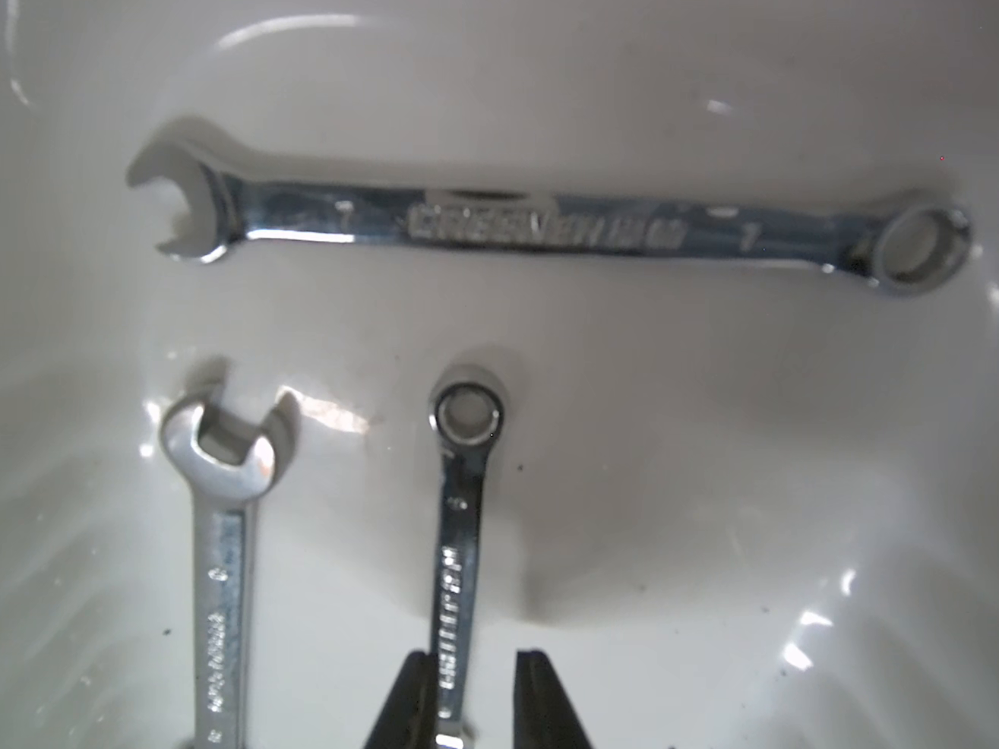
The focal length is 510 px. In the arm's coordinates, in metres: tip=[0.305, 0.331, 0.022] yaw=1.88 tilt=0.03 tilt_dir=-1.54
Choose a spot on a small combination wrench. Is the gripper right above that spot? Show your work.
Small combination wrench: pixel (459, 535)
Going straight down, the gripper lands at: (466, 630)
Gap right in the image ≈ -0.001 m
Gap up in the image ≈ 0.022 m
Image right, in the arm's axes = (cos(yaw), sin(yaw)) = (cos(1.88), sin(1.88)) = (-0.304, 0.953)
Image up, in the arm's axes = (-sin(yaw), cos(yaw)) = (-0.953, -0.304)
Move = gap right · image right + gap up · image up = -0.001 · (-0.304, 0.953) + 0.022 · (-0.953, -0.304) = (-0.021, -0.008) m
Target = tip + move = (0.305, 0.331) + (-0.021, -0.008) = (0.284, 0.323) m
Length of the move = √((-0.021)² + (-0.008)²) = 0.022 m
Lined up (within 0.02 m)? 0.022 ≥ 0.02, so no
